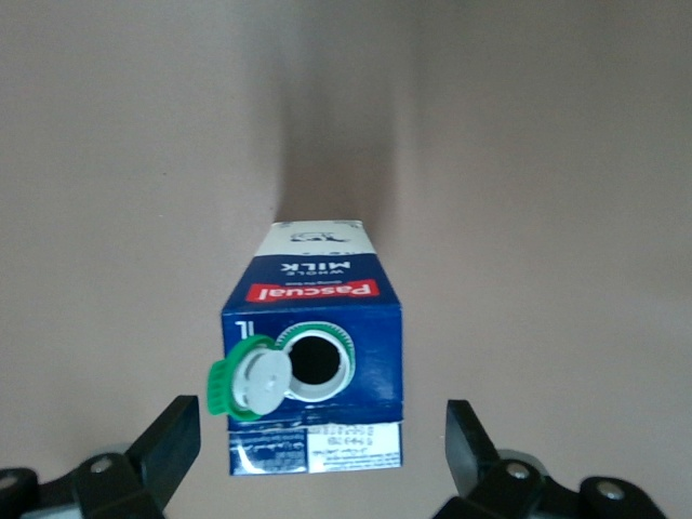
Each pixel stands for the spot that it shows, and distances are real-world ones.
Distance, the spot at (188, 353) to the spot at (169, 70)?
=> 234 millimeters.
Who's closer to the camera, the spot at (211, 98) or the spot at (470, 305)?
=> The spot at (211, 98).
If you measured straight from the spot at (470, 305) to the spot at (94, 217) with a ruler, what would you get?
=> 328 millimeters.
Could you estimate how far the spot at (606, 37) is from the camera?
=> 321 millimeters.
